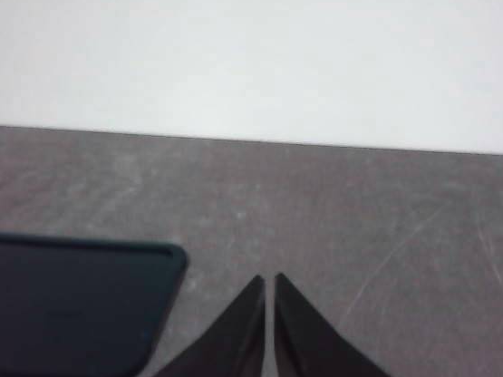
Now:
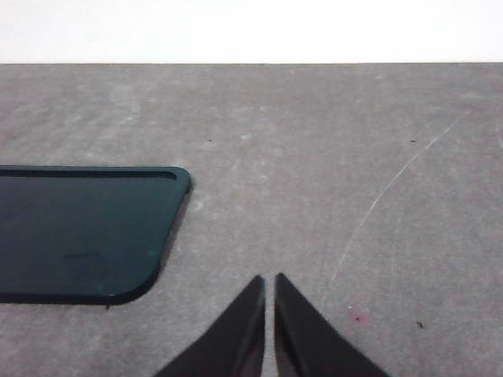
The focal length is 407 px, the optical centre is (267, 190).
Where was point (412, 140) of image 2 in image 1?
[398, 228]
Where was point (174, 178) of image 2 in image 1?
[170, 255]
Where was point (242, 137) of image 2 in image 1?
[237, 215]
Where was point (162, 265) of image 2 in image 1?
[153, 347]
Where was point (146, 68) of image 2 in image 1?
[150, 139]
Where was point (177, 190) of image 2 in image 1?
[172, 268]
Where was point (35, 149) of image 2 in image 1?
[37, 218]
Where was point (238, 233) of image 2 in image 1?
hidden
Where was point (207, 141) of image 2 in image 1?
[203, 218]
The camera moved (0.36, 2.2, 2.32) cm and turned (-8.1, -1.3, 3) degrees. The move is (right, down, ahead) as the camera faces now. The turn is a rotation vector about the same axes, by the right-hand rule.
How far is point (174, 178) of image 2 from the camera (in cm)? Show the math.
Match in image 1: (170, 255)
Lens distortion: small
Without the rotation = (170, 255) rotated by (8.1, 1.3, -3) degrees = (183, 201)
Parallax in y = 201 − 178 = 23 px
Pixels from centre = 201 − 190 = 11 px
Depth = (focal length × move down − pixels from centre × move ahead) ÷ parallax = (407 × 2.2 − 11 × 2.32) ÷ 23 = (895.4 − 25.52) ÷ 23 = 869.88 ÷ 23 = 37.8 cm
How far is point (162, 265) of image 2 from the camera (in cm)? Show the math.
Match in image 1: (153, 347)
Lens distortion: small
Without the rotation = (153, 347) rotated by (8.1, 1.3, -3) degrees = (174, 288)
Parallax in y = 288 − 265 = 23 px
Pixels from centre = 288 − 190 = 98 px
Depth = (focal length × move down − pixels from centre × move ahead) ÷ parallax = (407 × 2.2 − 98 × 2.32) ÷ 23 = (895.4 − 227.36) ÷ 23 = 668.04 ÷ 23 = 29.0 cm
